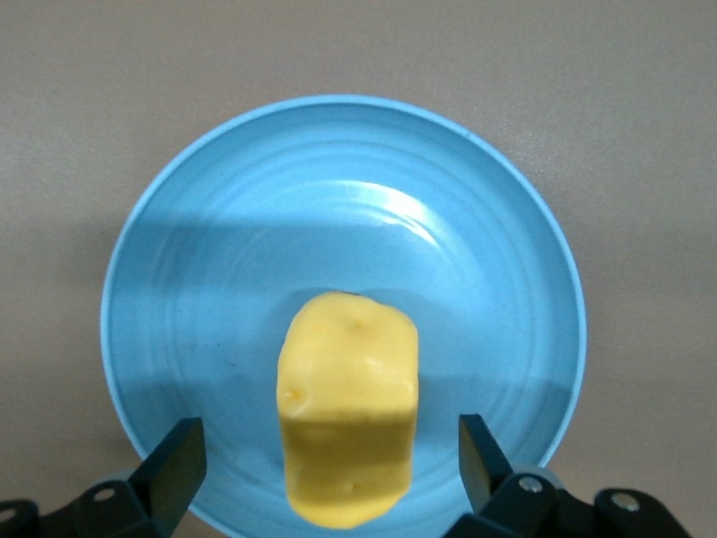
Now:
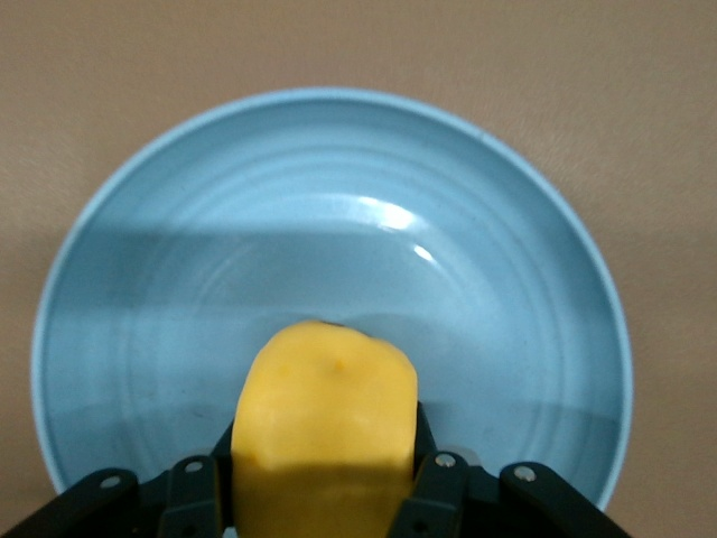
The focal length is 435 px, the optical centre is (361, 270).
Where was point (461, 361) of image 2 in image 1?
[450, 321]
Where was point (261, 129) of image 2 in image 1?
[288, 126]
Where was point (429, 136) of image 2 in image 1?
[427, 133]
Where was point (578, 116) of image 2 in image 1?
[552, 117]
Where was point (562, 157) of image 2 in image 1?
[539, 151]
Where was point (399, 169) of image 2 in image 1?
[402, 161]
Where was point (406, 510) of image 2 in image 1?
on the gripper
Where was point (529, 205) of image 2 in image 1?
[508, 192]
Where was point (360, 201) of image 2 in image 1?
[368, 186]
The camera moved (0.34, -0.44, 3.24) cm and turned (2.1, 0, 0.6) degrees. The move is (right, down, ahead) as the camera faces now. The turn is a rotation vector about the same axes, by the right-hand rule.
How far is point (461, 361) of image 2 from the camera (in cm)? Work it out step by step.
In image 1: (450, 321)
Lens distortion: small
Corrected for the turn = (450, 321) rotated by (-2.1, 0, -0.6) degrees = (451, 336)
Shift in y = 336 - 361 = -25 px
Pixels from centre = 336 - 270 = 66 px
Depth = (focal length * move down - pixels from centre * move ahead) / shift = (435 * (-0.44) - 66 * 3.24) / (-25) = (-191.4 - 213.84) / (-25) = -405.24 / (-25) = 16.2 cm
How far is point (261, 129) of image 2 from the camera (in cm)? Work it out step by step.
In image 1: (288, 126)
Lens distortion: small
Corrected for the turn = (288, 126) rotated by (-2.1, 0, -0.6) degrees = (287, 144)
Shift in x = 287 - 261 = 26 px
Pixels from centre = 287 - 361 = -74 px
Depth = (focal length * move right - pixels from centre * move ahead) / shift = (435 * 0.34 - (-74) * 3.24) / 26 = (147.9 - (-239.76)) / 26 = 387.66 / 26 = 14.9 cm
